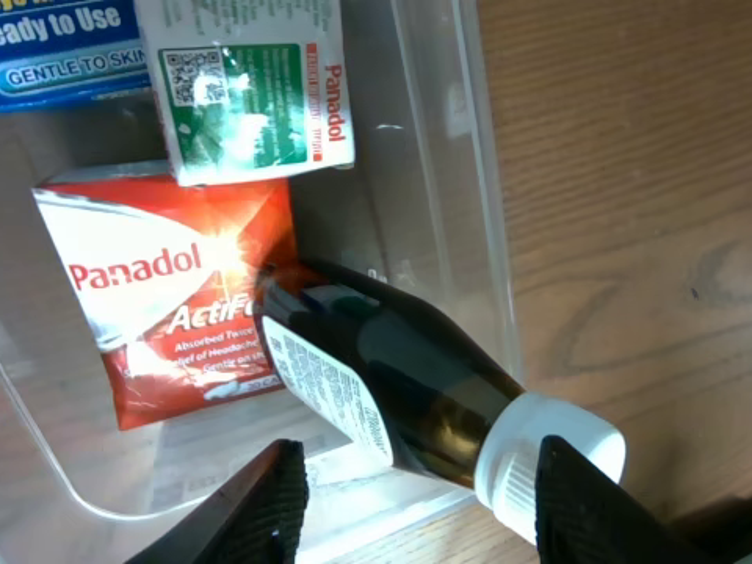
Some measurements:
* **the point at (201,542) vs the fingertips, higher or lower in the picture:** Lower.
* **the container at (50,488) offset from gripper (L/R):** Left 14.7 centimetres.
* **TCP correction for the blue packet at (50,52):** Left 10.2 centimetres / up 6.8 centimetres.
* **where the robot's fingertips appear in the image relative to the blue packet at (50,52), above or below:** Below.
